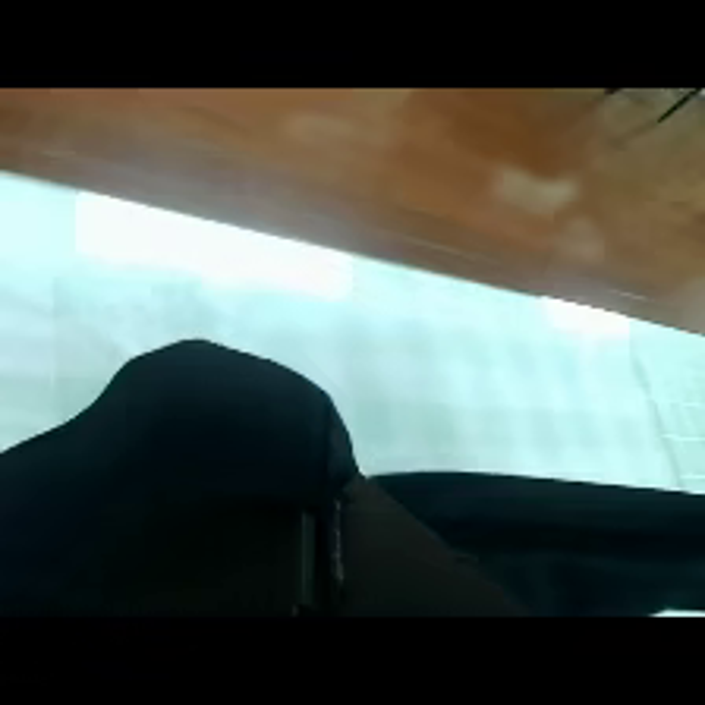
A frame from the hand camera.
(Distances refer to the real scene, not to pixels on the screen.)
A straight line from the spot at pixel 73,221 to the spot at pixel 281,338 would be 16.2 centimetres long.
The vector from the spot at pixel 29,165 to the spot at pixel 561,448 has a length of 51.9 centimetres.
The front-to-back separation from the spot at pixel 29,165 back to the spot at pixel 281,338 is 7.5 centimetres.
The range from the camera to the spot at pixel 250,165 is 59.7 centimetres.
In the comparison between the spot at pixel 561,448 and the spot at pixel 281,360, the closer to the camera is the spot at pixel 281,360.
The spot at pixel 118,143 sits 52.4 centimetres from the camera.
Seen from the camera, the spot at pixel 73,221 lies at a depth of 48.0 centimetres.
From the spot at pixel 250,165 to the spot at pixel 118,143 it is 11.1 centimetres.
